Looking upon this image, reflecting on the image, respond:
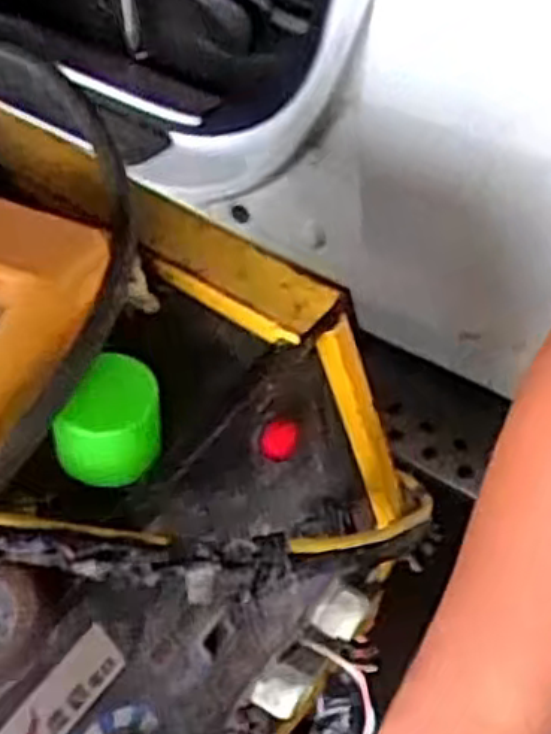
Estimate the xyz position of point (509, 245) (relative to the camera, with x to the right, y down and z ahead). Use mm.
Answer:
(255, -129, 1161)

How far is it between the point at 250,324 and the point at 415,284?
0.539 m

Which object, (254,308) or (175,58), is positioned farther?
(175,58)

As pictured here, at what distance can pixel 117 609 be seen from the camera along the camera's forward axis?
1.970ft

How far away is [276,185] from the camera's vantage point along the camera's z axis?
4.078ft

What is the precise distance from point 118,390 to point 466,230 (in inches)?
25.78

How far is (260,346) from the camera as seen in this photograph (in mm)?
649

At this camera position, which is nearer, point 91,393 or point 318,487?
point 91,393

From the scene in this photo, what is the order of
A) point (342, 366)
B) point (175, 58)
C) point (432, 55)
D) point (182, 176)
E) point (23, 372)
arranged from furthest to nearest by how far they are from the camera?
point (175, 58) > point (182, 176) > point (432, 55) > point (342, 366) > point (23, 372)

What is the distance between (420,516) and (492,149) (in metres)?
0.511

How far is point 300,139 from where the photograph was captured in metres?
1.173

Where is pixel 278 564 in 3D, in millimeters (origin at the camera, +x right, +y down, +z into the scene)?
(2, 115, 569)

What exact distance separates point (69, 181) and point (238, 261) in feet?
0.474

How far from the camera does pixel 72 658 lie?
56.9 cm

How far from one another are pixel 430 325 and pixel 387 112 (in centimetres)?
28.8

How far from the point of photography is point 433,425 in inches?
52.70

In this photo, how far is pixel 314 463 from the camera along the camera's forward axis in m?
0.708

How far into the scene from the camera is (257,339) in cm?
65.2

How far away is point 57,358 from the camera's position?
0.558 metres

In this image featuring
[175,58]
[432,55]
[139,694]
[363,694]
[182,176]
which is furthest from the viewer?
[175,58]

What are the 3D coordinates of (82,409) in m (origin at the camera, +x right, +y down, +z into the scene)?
(-0.110, 0.024, 0.557)

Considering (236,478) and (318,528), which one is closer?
(236,478)

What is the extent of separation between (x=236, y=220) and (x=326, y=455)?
2.198 feet
